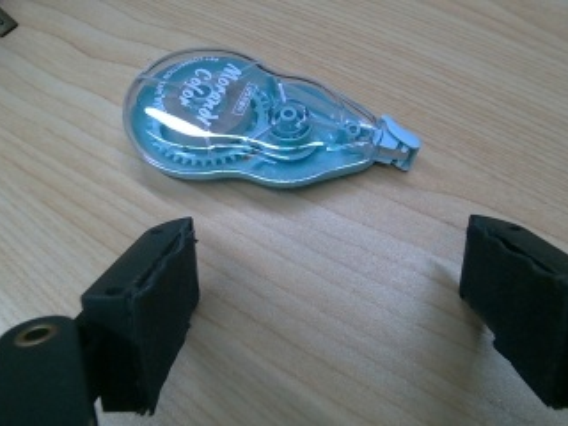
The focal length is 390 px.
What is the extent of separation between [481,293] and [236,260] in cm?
6.3

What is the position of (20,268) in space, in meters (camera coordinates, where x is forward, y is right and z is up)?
(0.111, -0.075, -0.016)

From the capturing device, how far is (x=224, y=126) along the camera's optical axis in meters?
0.118

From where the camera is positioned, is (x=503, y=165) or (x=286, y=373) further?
(x=503, y=165)

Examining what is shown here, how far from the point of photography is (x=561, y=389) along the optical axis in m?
0.061

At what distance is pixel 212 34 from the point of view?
0.531ft

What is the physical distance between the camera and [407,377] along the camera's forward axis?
93 mm

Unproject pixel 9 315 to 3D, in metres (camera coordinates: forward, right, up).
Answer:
(0.105, -0.073, -0.027)

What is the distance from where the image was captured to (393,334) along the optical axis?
0.323 ft

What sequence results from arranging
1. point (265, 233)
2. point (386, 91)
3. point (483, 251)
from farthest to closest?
1. point (386, 91)
2. point (265, 233)
3. point (483, 251)

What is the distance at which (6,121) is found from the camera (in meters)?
0.140

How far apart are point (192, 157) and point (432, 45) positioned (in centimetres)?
10.9

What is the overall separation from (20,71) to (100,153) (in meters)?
0.059

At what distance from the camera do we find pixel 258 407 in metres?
0.091

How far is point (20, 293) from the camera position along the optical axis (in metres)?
0.108

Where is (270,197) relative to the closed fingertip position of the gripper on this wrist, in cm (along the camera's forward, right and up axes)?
(0.8, -1.6, 1.1)

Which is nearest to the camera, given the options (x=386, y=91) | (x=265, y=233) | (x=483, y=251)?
(x=483, y=251)

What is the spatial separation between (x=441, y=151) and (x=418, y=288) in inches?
1.97

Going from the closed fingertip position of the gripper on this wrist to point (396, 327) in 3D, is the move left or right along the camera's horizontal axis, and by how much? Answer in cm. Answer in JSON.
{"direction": "right", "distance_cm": 1.7}

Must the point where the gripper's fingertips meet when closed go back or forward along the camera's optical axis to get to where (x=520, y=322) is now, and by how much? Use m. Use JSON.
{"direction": "back", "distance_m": 0.044}

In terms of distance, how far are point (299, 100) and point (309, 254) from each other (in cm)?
4.8

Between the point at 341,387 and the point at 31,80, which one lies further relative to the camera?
the point at 31,80

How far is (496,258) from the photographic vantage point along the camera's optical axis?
0.247 ft

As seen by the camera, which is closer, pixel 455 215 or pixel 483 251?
pixel 483 251

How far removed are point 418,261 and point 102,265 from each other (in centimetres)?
9.0

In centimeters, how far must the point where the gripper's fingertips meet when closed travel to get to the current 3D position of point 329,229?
0.3

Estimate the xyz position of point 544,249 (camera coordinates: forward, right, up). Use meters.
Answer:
(0.069, 0.048, -0.007)
